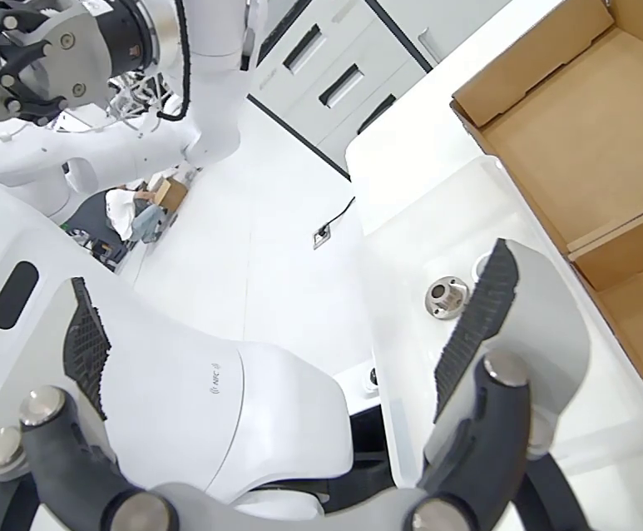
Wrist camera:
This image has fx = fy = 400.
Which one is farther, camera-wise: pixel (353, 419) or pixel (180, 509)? Pixel (353, 419)
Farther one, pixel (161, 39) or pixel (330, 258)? Pixel (330, 258)
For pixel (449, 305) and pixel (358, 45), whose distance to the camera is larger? Pixel (358, 45)
